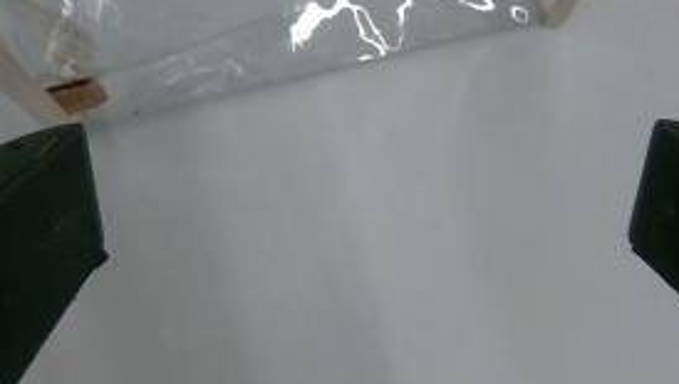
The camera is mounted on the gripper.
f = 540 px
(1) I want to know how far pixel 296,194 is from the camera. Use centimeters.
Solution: 25.8 cm
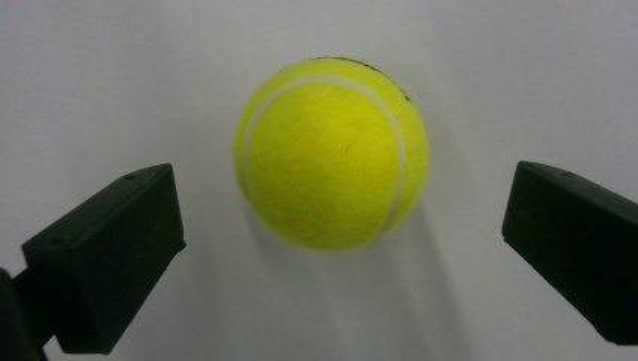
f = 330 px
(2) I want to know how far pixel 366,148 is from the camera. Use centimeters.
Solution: 8.7 cm
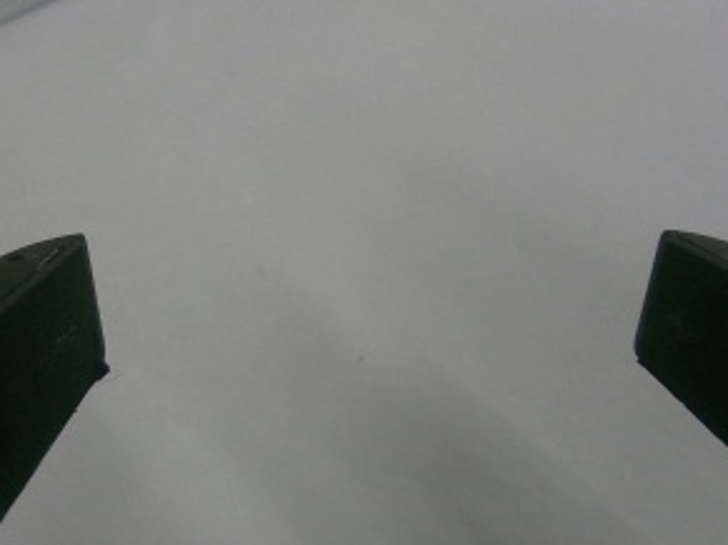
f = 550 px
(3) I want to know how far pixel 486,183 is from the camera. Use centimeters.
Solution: 18.7 cm
